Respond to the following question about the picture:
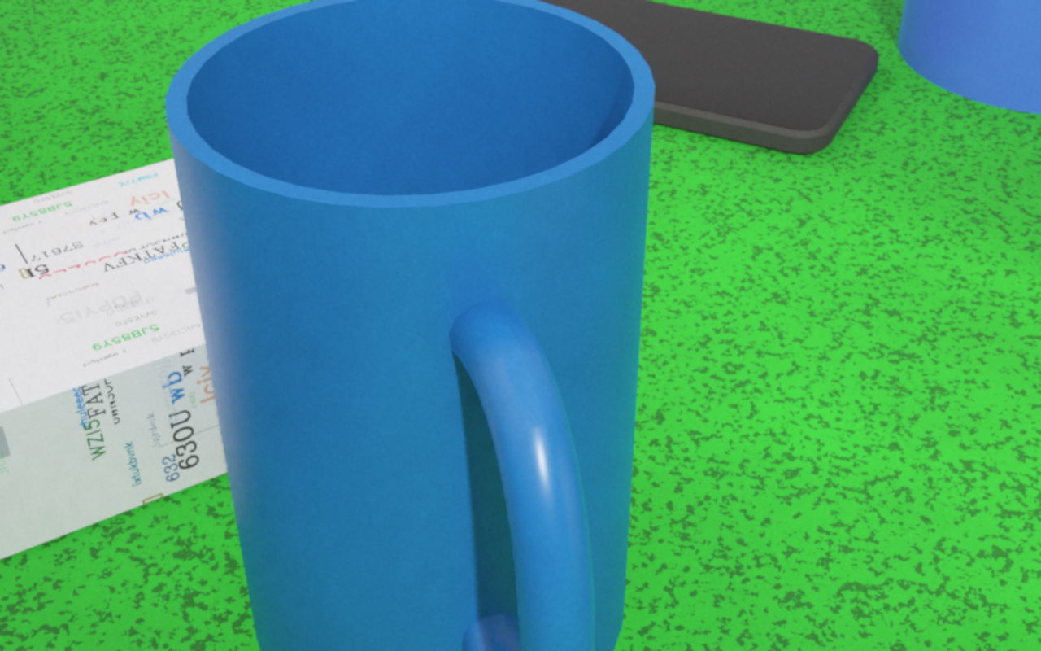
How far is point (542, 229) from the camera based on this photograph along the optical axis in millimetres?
183

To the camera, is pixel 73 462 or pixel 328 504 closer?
pixel 328 504

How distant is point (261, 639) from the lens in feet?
0.823

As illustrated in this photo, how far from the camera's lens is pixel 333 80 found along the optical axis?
0.236m

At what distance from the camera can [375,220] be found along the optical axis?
0.578ft

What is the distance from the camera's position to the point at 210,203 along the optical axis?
0.188m

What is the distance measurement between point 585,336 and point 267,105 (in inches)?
2.77

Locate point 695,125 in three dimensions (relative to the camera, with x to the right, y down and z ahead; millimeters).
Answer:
(54, -61, 420)

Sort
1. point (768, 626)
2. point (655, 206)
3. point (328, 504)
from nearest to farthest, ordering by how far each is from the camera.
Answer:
point (328, 504)
point (768, 626)
point (655, 206)

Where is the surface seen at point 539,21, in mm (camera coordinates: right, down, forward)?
(3, -50, 227)

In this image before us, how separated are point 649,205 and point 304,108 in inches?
6.71

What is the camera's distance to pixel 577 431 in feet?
0.688

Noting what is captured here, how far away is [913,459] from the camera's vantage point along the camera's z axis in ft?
0.986

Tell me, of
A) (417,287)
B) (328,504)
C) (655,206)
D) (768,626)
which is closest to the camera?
(417,287)

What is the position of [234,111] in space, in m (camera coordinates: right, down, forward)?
(-0.046, -0.035, 0.222)

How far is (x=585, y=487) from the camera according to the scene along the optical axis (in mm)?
219

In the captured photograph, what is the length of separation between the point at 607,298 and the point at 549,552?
46 millimetres

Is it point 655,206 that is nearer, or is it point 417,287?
point 417,287

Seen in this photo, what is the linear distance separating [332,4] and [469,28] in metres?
0.024

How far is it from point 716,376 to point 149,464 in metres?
0.131

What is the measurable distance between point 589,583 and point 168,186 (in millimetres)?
190

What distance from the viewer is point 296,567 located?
22.2 cm
